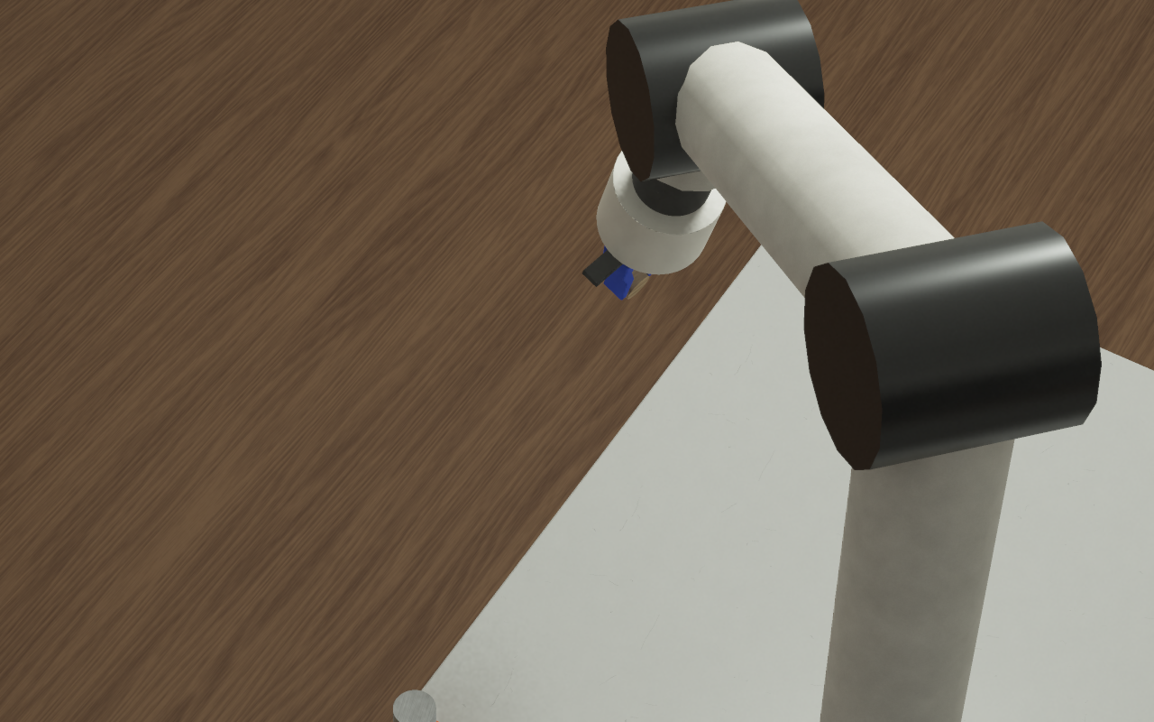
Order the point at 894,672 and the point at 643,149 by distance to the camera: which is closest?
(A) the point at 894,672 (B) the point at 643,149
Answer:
A
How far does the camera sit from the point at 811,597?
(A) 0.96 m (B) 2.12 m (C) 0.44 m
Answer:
B
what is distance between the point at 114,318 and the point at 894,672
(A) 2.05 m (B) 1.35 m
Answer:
A
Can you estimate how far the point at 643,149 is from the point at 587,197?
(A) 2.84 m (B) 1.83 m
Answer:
B
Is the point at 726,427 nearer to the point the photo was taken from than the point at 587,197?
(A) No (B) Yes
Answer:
B
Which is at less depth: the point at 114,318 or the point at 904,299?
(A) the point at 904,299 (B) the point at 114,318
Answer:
A
